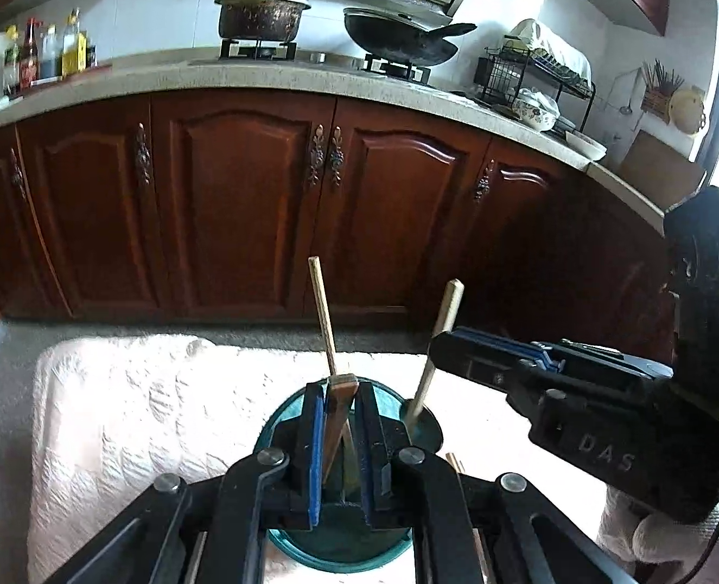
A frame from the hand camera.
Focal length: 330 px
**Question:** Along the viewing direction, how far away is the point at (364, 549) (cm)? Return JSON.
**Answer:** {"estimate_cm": 16.0}

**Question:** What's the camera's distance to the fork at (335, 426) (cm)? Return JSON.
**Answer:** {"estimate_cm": 12.6}

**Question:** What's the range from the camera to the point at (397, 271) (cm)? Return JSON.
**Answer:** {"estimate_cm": 98.8}

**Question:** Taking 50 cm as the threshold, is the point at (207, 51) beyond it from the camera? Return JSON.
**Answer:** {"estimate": true}

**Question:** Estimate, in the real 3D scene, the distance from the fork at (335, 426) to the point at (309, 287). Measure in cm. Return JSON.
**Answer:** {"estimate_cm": 85.0}

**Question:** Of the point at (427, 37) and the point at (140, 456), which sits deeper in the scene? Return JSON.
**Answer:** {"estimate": "point at (427, 37)"}

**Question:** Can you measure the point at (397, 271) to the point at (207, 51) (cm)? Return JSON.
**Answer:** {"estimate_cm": 100.1}

